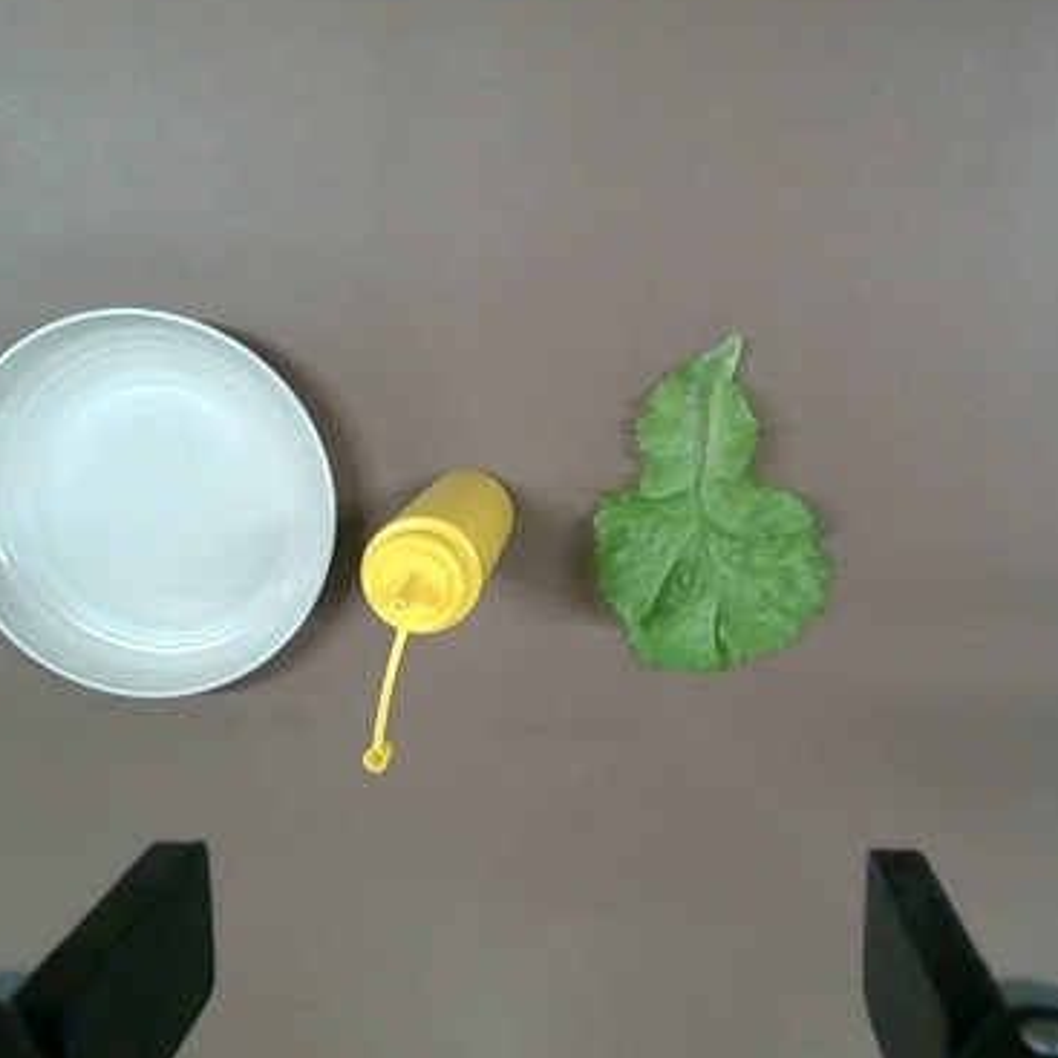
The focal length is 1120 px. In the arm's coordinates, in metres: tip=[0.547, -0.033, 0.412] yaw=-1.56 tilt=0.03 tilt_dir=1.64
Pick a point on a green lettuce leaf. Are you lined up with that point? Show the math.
Green lettuce leaf: pixel (716, 566)
Spot straight below the gripper: (618, 492)
Error right in the image: about 0.049 m
Error up in the image: about -0.038 m
Image right, in the arm's axes = (cos(yaw), sin(yaw)) = (cos(-1.56), sin(-1.56)) = (0.011, -1.000)
Image up, in the arm's axes = (-sin(yaw), cos(yaw)) = (1.000, 0.011)
Move = error right * image right + error up * image up = 0.049 * (0.011, -1.000) + (-0.038) * (1.000, 0.011) = (-0.037, -0.049) m
New position = tip + move = (0.547, -0.033) + (-0.037, -0.049) = (0.510, -0.082) m
Distance to move = sqrt((-0.037)^2 + (-0.049)^2) = 0.061 m
Lined up (within 0.02 m)? 0.061 >= 0.02, so no
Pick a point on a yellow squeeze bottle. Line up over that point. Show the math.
Yellow squeeze bottle: pixel (428, 566)
Spot straight below the gripper: (618, 492)
Error right in the image: about -0.070 m
Error up in the image: about -0.007 m
Image right, in the arm's axes = (cos(yaw), sin(yaw)) = (cos(-1.56), sin(-1.56)) = (0.011, -1.000)
Image up, in the arm's axes = (-sin(yaw), cos(yaw)) = (1.000, 0.011)
Move = error right * image right + error up * image up = -0.070 * (0.011, -1.000) + (-0.007) * (1.000, 0.011) = (-0.008, 0.070) m
New position = tip + move = (0.547, -0.033) + (-0.008, 0.070) = (0.539, 0.037) m
Distance to move = sqrt((-0.008)^2 + 0.070^2) = 0.070 m
Lined up before moving (within 0.02 m)? 0.070 >= 0.02, so no
